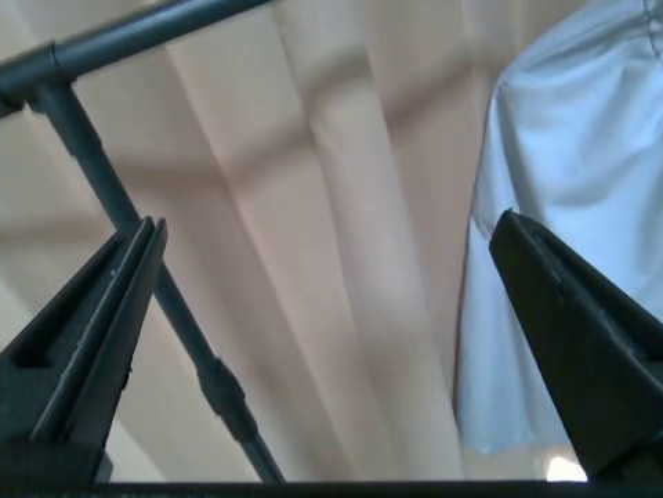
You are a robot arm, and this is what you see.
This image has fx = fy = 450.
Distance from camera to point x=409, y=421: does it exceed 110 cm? No
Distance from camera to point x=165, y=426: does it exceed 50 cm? Yes
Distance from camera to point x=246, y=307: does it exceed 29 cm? Yes
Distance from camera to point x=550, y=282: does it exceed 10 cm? Yes
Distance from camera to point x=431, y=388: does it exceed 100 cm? No
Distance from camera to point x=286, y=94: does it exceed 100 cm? No
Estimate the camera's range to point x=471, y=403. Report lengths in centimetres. 76.8
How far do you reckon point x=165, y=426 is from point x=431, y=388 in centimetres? 40.2
